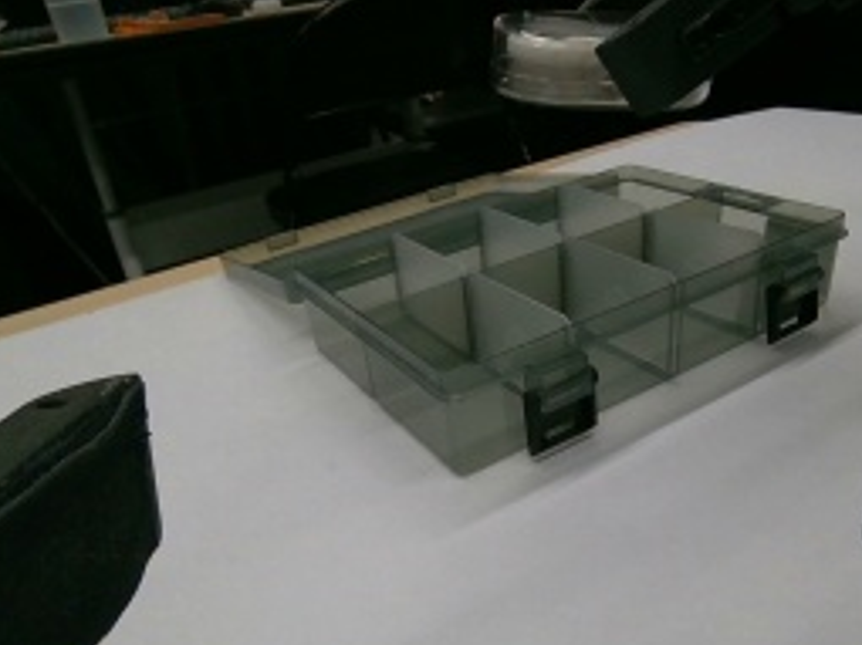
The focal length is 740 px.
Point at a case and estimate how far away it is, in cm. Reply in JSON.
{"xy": [522, 302], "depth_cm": 26.7}
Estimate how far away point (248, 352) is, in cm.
34.8
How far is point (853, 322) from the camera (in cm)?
31.5
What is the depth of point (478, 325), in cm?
30.1
